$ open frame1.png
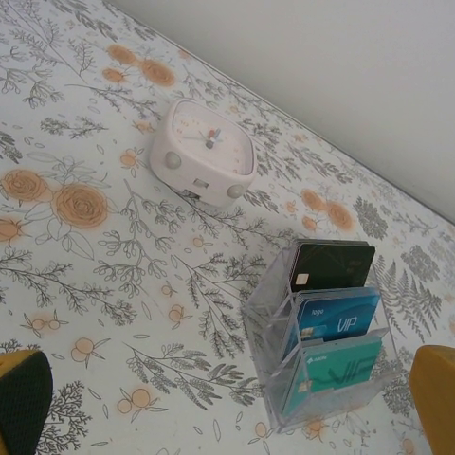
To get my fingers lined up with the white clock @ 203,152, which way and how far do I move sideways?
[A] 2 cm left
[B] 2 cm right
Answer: A
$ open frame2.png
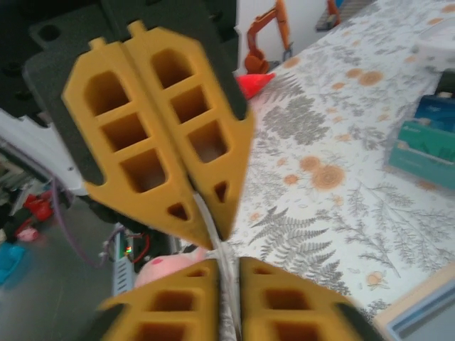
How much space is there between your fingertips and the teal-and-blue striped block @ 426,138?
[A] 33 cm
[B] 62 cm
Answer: A
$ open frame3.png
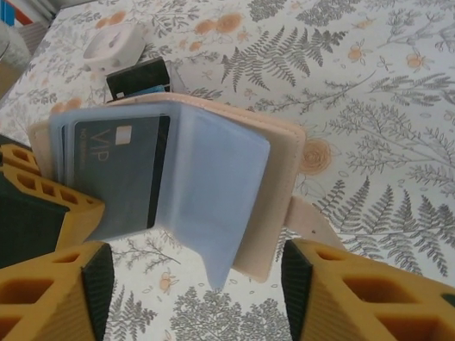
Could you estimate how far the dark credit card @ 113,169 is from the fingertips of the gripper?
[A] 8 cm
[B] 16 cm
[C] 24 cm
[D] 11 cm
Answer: D
